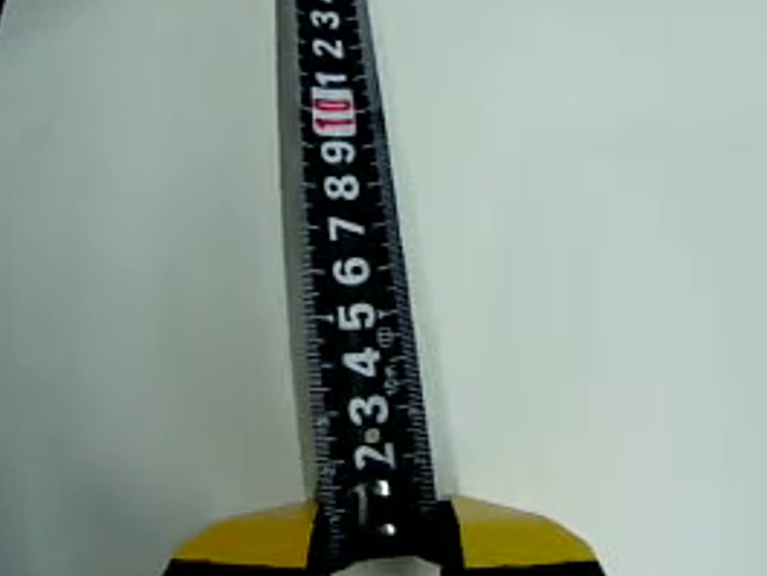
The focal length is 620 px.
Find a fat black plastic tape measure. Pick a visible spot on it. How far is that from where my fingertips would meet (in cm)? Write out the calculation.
Where the fingertips would meet: at (387, 497), depth ≈ 12.5 cm
Fat black plastic tape measure: at (360, 371), depth ≈ 12.4 cm
Forward = object depth - fingertip depth = 12.4 - 12.5 = -0.1 cm
Right of the fingertips ≈ -0.6 cm
Down from the fingertips ≈ -3.0 cm
Straight-line distance = √(forward² + right² + down²) = √((-0.1)² + (-0.6)² + (-3.0)²) = 3.1 cm
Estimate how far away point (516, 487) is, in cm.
12.5
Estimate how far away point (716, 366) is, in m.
0.131
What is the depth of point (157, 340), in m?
0.141
